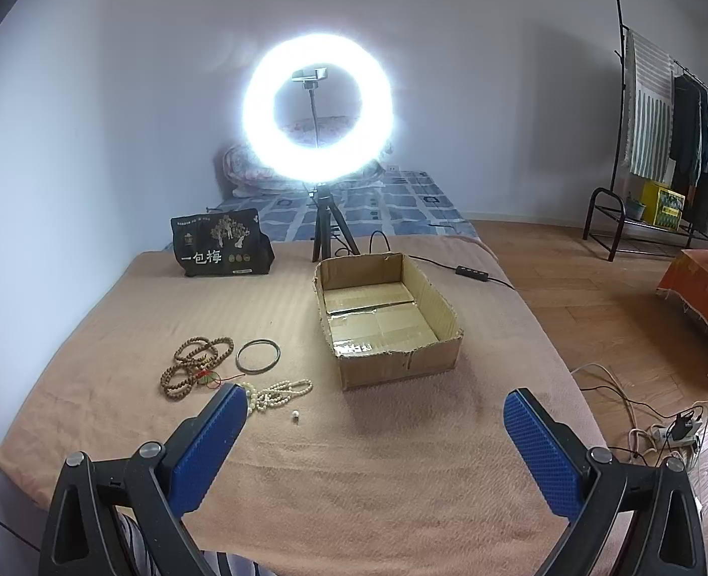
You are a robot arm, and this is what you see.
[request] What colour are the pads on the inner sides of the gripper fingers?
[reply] The pads are blue.
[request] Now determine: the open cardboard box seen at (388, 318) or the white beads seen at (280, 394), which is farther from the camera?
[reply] The open cardboard box.
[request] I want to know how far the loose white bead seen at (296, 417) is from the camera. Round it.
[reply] About 35 centimetres.
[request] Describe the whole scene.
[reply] A tan cloth-covered surface holds beaded jewellery, a bangle, a black package and an empty cardboard box, with two blue-padded gripper fingers in the foreground. Behind them, a lit ring light stands on a tripod in front of a bed. To the right there is a wooden floor with a clothes rack and some cables.
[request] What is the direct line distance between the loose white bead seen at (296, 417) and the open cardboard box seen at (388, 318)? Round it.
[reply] About 22 centimetres.
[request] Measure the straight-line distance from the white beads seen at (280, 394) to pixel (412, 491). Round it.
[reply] About 20 centimetres.
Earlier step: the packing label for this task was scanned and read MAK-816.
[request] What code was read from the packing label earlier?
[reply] The packing label read MAK-816.
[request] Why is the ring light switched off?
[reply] The ring light is not off; it is glowing brightly.
